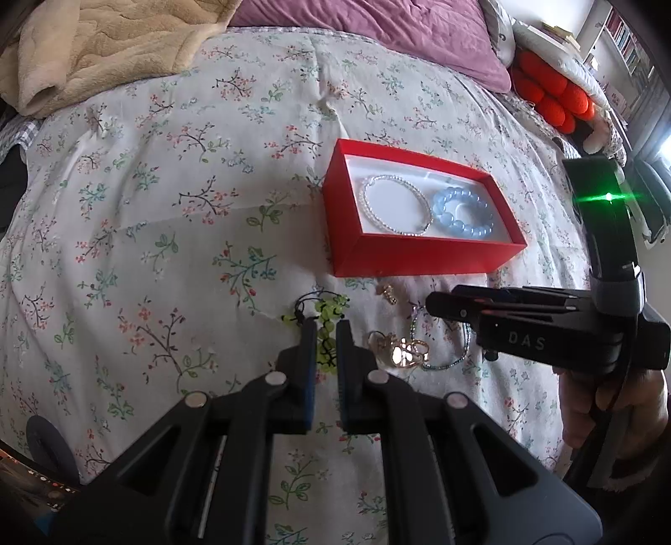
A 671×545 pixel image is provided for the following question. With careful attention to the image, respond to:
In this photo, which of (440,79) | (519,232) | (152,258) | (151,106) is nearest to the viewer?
(152,258)

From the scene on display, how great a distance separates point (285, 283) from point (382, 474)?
15.6 cm

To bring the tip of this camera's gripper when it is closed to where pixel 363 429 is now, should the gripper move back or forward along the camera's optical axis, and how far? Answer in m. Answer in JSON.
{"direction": "back", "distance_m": 0.064}

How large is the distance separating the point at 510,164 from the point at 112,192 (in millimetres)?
580

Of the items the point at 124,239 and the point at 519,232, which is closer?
the point at 124,239

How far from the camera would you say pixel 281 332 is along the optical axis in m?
0.166

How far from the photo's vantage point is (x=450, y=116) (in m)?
0.344

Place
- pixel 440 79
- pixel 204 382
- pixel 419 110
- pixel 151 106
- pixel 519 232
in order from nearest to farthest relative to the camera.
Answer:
pixel 204 382, pixel 519 232, pixel 151 106, pixel 419 110, pixel 440 79

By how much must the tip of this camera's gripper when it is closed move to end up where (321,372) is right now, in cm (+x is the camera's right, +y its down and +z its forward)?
(-0.2, 3.7, 3.0)

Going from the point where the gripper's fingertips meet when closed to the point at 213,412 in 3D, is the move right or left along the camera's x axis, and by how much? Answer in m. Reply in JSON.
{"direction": "left", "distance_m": 0.034}

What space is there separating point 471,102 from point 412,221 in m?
0.382

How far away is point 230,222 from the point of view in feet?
0.624

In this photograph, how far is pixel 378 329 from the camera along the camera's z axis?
18.7 cm

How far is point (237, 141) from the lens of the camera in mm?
229

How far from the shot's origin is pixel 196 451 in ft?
0.157

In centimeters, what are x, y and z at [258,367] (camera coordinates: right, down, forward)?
(-4.2, 6.7, 15.4)

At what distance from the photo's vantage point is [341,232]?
179 mm

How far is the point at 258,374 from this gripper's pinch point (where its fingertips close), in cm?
6.0

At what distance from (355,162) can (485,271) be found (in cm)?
17.1

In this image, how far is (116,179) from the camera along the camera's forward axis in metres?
0.204

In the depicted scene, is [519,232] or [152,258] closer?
[152,258]

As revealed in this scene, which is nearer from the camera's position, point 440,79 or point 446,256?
point 446,256

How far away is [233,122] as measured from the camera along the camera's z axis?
0.239m

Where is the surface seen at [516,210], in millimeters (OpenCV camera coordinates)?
(284, -79, 299)

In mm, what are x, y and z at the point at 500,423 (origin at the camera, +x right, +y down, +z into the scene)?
(162, 147, 162)

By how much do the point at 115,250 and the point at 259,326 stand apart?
0.144 metres

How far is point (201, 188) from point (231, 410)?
0.627ft
